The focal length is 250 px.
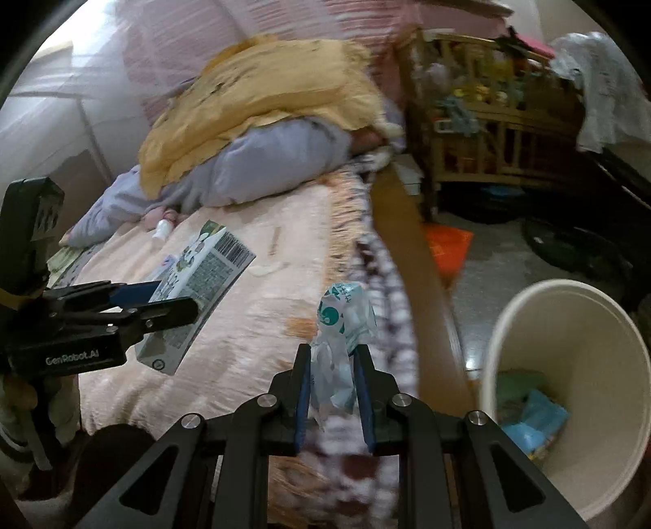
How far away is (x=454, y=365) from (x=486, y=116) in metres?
0.955

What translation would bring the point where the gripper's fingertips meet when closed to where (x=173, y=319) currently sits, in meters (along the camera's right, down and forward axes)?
(-0.099, -0.017, 0.008)

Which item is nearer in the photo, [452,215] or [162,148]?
[162,148]

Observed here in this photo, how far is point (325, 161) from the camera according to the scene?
0.413 metres

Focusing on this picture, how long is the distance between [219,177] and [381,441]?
19.51 inches

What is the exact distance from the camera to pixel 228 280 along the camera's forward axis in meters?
0.168

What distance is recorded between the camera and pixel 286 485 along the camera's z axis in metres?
0.142

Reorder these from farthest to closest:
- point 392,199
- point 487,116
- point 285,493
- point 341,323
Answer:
1. point 487,116
2. point 392,199
3. point 285,493
4. point 341,323

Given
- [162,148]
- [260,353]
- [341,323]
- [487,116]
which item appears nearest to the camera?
[341,323]

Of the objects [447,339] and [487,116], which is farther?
[487,116]

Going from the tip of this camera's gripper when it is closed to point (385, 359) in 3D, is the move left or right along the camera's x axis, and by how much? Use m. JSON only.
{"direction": "right", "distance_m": 0.043}

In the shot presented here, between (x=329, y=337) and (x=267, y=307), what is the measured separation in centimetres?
16.9

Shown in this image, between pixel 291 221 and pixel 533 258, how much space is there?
970mm

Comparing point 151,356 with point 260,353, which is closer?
point 151,356

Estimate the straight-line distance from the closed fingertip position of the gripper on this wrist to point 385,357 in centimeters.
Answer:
7.3

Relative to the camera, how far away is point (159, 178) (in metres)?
0.534

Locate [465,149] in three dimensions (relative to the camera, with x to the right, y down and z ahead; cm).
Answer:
(53.8, -54.3, 76.6)

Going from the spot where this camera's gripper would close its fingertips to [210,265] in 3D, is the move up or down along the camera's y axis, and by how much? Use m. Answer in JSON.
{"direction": "up", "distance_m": 0.052}

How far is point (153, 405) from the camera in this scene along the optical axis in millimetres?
203

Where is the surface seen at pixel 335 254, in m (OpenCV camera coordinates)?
(0.008, -0.040, 0.294)

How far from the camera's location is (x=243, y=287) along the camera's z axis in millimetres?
311

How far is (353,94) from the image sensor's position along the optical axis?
350 mm

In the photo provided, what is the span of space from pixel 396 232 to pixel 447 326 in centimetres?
15.4

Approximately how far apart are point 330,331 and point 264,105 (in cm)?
46.0

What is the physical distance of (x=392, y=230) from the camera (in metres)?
0.320

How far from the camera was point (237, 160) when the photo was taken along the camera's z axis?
0.378m

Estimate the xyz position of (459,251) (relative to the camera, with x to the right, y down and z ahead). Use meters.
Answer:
(0.428, -0.119, 0.728)
